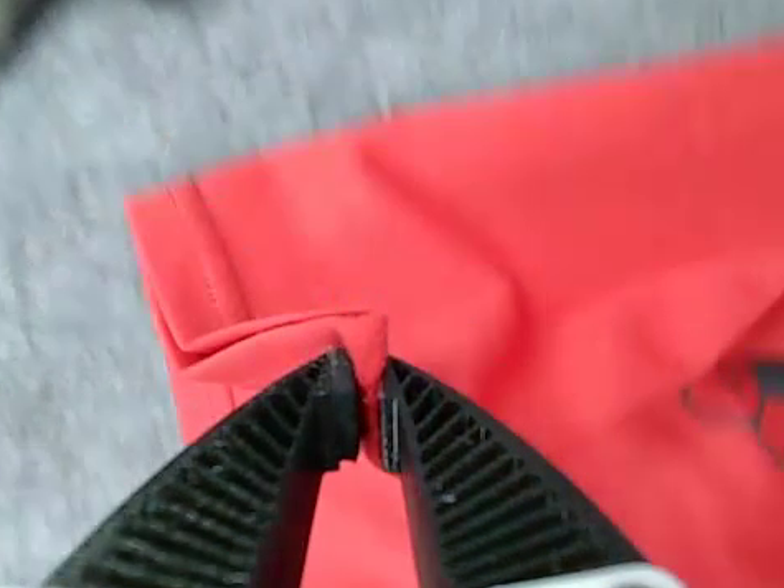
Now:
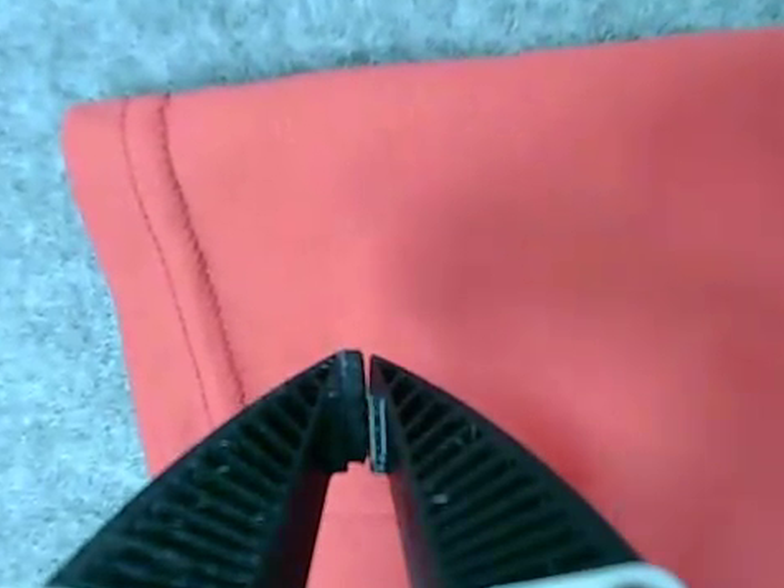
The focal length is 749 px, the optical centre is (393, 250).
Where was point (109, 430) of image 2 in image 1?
hidden
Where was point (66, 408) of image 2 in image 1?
hidden
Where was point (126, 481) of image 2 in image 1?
hidden
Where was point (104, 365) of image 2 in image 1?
hidden
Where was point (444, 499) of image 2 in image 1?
on the gripper
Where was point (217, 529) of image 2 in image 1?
on the gripper
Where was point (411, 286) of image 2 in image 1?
hidden
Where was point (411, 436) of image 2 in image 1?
on the gripper
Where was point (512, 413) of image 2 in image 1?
hidden
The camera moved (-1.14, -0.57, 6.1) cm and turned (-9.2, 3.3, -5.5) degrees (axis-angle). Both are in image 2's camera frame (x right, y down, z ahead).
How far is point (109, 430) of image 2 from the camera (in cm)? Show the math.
Same point in image 1: hidden, so can't triangulate
Estimated depth ~ 17.4 cm
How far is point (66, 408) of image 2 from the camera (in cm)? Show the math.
Same point in image 1: hidden, so can't triangulate
Estimated depth ~ 17.2 cm
